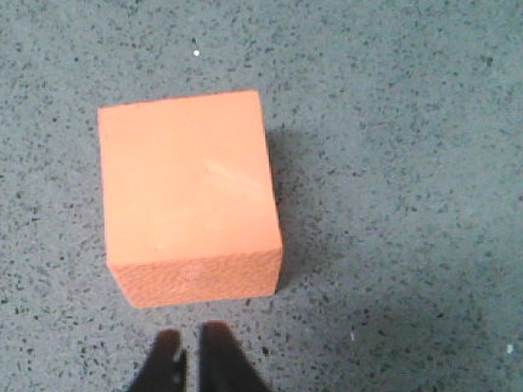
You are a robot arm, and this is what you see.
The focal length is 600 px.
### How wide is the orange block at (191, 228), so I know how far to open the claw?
5.7 centimetres

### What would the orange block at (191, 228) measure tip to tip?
8.1 centimetres

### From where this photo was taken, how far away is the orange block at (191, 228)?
20.0 centimetres

